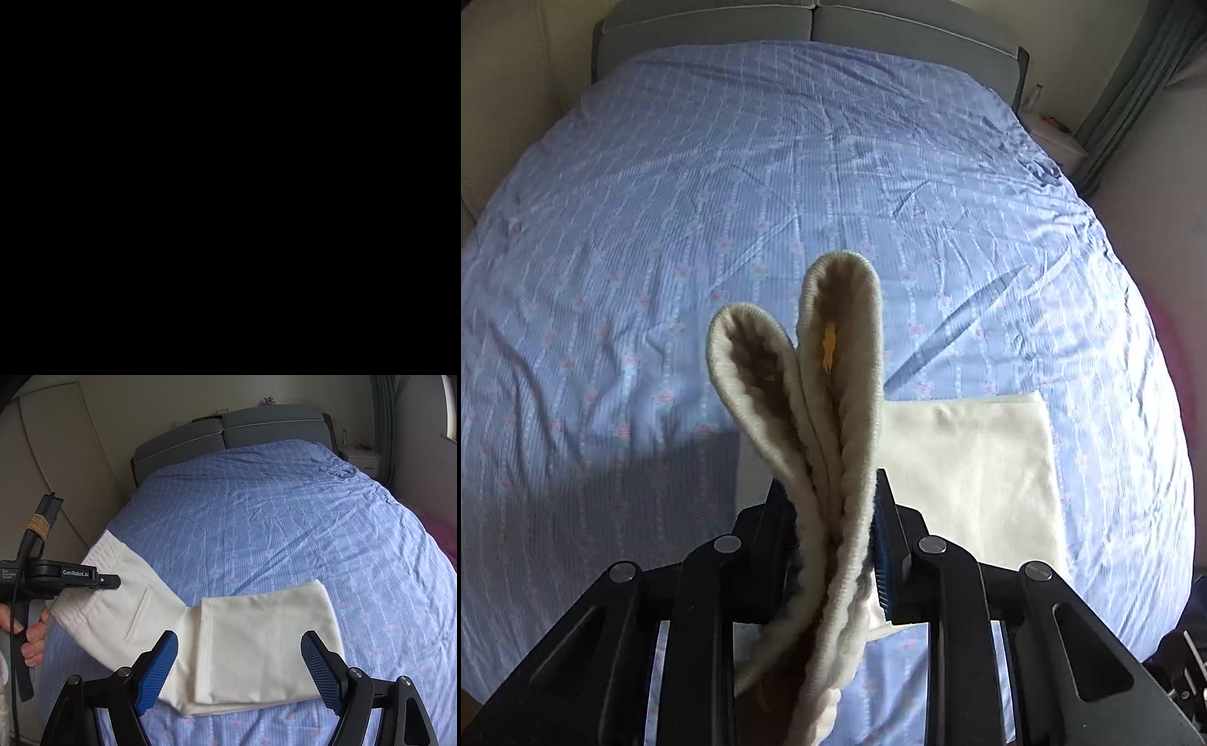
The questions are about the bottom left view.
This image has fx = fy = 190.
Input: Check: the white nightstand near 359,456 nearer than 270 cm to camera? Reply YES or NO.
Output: YES
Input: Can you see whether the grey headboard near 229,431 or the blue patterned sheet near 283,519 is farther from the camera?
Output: the grey headboard
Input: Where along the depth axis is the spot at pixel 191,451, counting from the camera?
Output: about 146.1 cm
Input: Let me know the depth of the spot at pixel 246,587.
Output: about 48.0 cm
